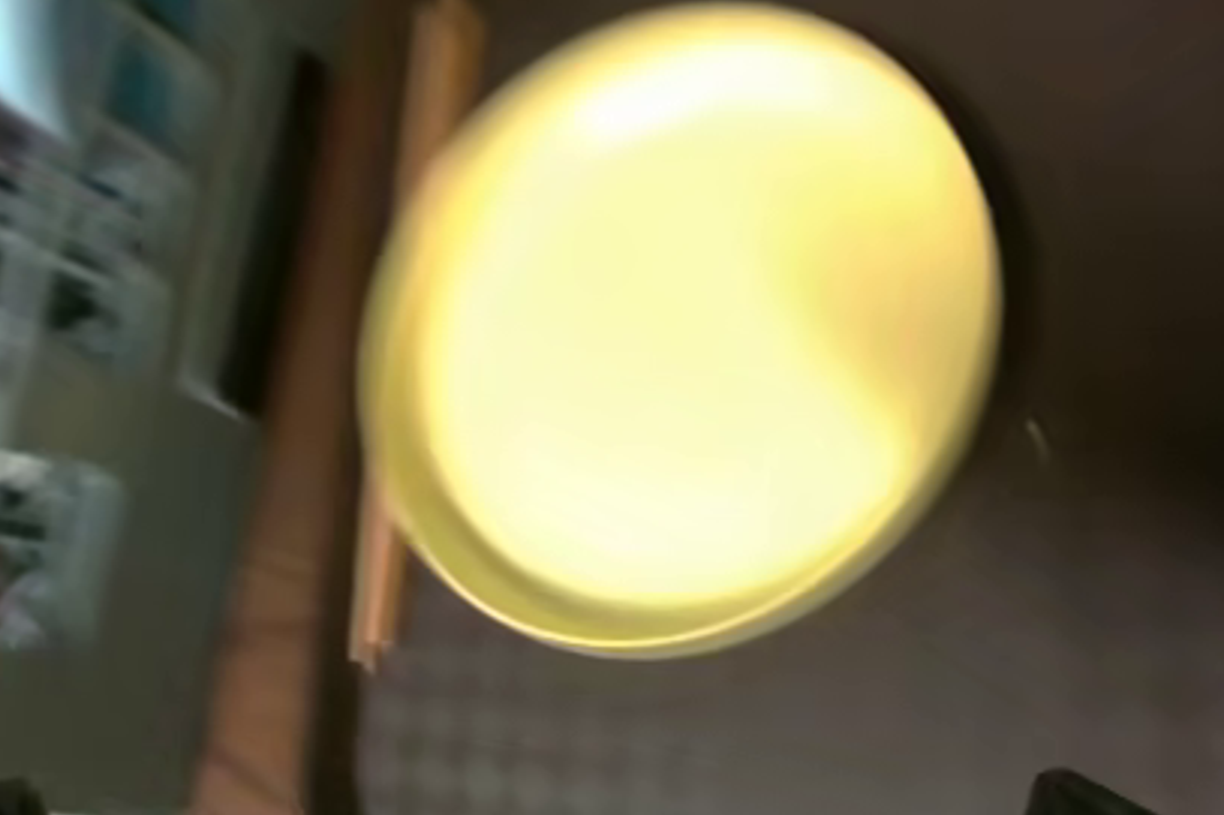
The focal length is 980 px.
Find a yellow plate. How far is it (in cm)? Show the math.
Location: (684, 314)
Edge pixels: (467, 597), (897, 68)
Span in pixels = sqrt((897 - 467)^2 + (597 - 68)^2) = 682 px
Physical span ≈ 19.1 cm
Depth = focal length * physical span / span in pixels = 980 * 19.1 / 682 = 27.4 cm
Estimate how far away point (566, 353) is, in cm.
31.1
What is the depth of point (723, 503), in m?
0.273
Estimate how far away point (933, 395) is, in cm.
24.8
